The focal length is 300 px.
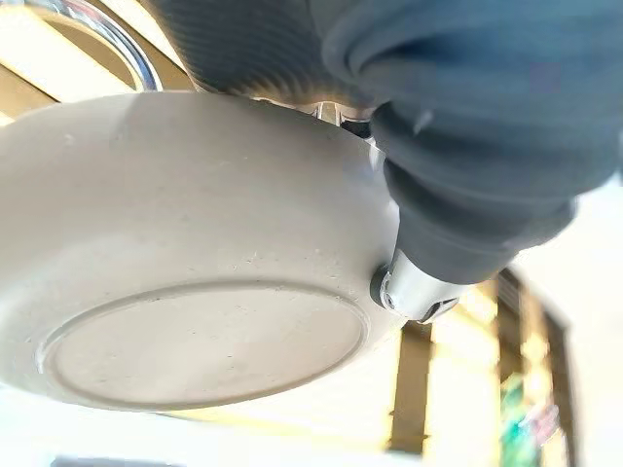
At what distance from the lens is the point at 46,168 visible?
10.2cm

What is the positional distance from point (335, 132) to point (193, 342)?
12.6 centimetres

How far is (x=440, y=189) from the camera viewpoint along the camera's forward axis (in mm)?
82

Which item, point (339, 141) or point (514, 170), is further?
point (339, 141)

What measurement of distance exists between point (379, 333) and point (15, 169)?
164mm

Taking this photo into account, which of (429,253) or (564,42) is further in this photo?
(429,253)

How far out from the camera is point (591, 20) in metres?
0.048

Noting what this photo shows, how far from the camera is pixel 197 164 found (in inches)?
4.18

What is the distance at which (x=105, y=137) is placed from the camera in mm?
103

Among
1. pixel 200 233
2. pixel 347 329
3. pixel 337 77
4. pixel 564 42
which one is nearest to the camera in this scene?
pixel 564 42

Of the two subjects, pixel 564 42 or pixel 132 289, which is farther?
pixel 132 289

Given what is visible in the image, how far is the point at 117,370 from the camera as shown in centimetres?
15.1

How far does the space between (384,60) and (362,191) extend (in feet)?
0.197

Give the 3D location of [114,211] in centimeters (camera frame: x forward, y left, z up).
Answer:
(10.5, 7.0, 1.3)

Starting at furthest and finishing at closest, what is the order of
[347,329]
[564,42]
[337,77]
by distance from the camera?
[347,329]
[337,77]
[564,42]

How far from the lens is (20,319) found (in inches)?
4.46

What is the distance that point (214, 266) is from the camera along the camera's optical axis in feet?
0.415

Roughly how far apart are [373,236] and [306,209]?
0.111ft

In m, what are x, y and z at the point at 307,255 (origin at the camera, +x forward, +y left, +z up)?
(0.130, 0.005, -0.003)

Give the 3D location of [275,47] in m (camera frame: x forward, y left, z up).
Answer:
(0.079, 0.011, 0.051)

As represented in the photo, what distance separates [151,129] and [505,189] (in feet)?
0.352

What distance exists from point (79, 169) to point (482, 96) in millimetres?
120

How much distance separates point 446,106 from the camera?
0.214ft
